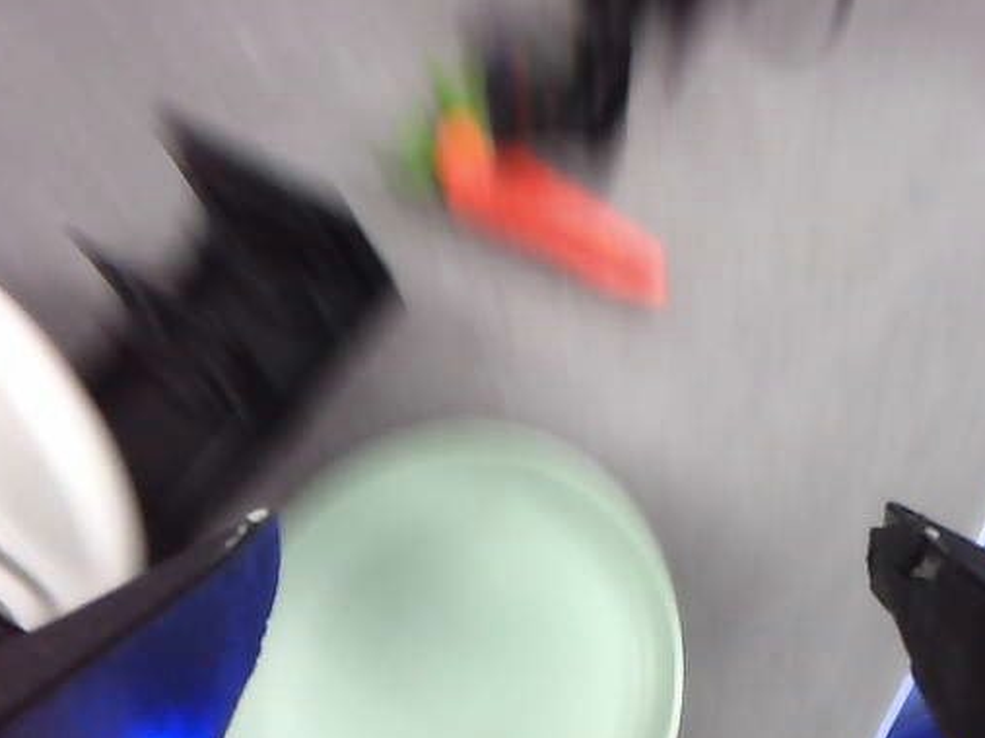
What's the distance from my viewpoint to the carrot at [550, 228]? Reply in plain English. Approximately 0.463m.
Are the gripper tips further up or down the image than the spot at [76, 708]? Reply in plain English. The gripper tips are further up in the image.
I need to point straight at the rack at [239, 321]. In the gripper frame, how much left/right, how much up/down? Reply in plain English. It's 0.176m left and 0.070m down in the gripper's frame.
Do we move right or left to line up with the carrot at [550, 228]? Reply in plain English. Going by the photo, left.
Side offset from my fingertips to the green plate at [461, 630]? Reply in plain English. 0.053m left, approximately.
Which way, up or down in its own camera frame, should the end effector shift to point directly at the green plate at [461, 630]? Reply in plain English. I'd say down.
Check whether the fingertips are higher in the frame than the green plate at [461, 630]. Yes.
